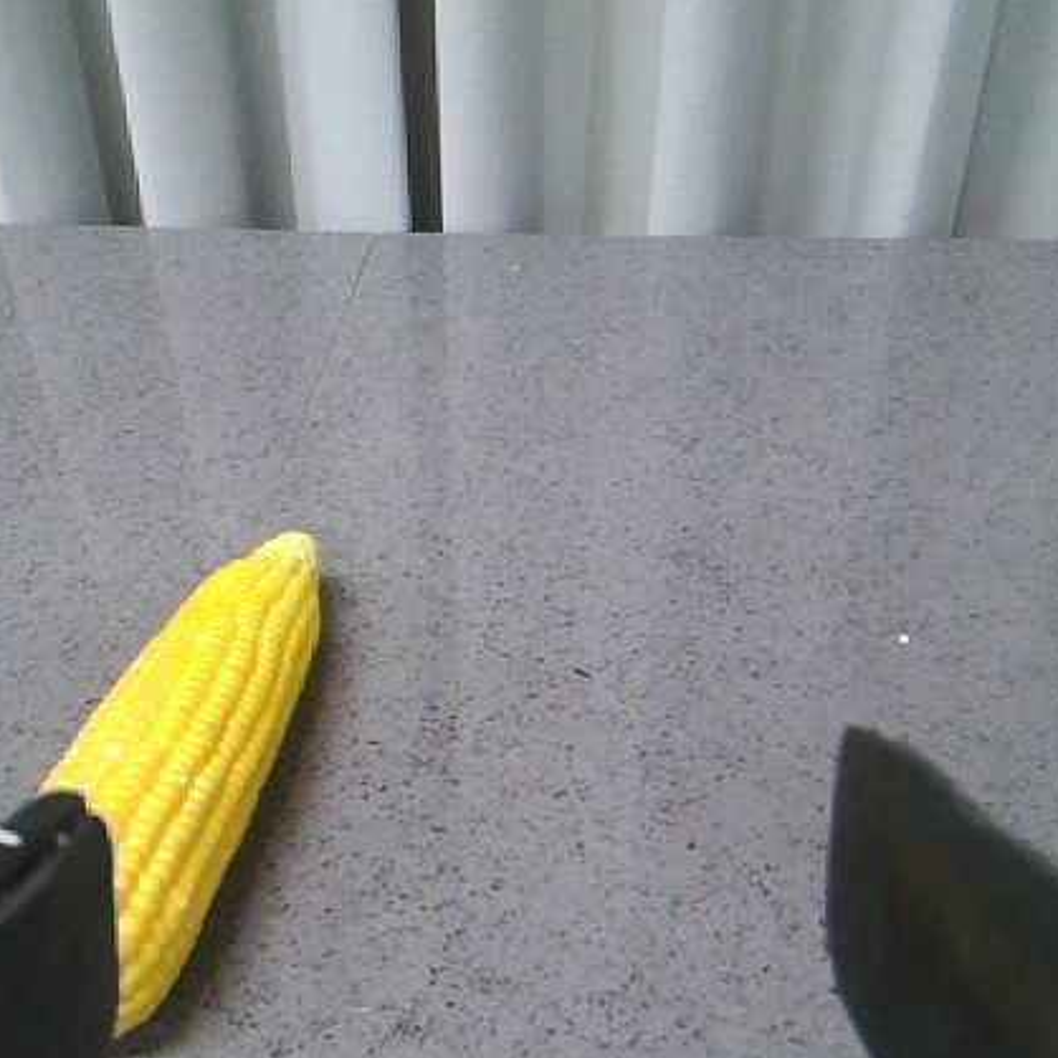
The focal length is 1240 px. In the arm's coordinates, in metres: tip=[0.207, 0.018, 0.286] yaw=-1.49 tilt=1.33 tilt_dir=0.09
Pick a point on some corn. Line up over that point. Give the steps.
Corn: pixel (173, 755)
Going straight down, the gripper lands: below the image
Offset right in the image ≈ -0.082 m
Offset up in the image ≈ 0.149 m
Image right, in the arm's axes = (cos(yaw), sin(yaw)) = (cos(-1.49), sin(-1.49)) = (0.081, -0.997)
Image up, in the arm's axes = (-sin(yaw), cos(yaw)) = (0.997, 0.081)
Move = offset right · image right + offset up · image up = -0.082 · (0.081, -0.997) + 0.149 · (0.997, 0.081) = (0.142, 0.094) m
Goal = tip + move = (0.207, 0.018) + (0.142, 0.094) = (0.349, 0.112) m
Distance to move = √(0.142² + 0.094²) = 0.170 m
Lined up already (within 0.02 m)? 0.170 ≥ 0.02, so no
